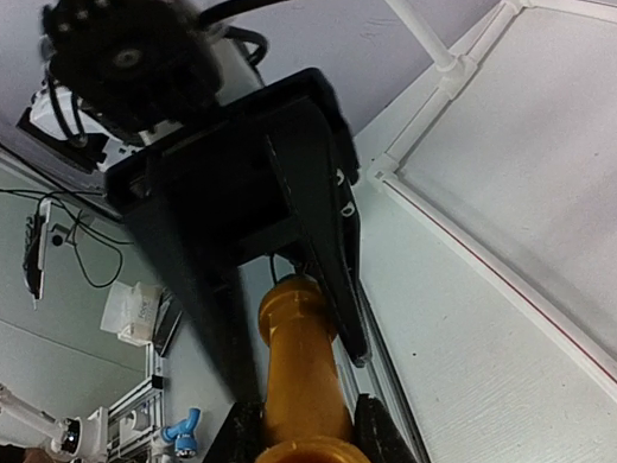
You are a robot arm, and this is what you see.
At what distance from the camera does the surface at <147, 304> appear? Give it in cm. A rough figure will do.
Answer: 93 cm
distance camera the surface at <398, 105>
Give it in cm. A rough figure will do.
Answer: 66 cm
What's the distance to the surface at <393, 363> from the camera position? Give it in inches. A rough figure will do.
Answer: 18 in
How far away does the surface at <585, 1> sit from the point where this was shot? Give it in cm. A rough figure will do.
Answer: 43 cm
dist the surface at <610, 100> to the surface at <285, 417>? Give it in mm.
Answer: 500 mm
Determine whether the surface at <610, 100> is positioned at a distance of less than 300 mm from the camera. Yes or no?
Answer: no
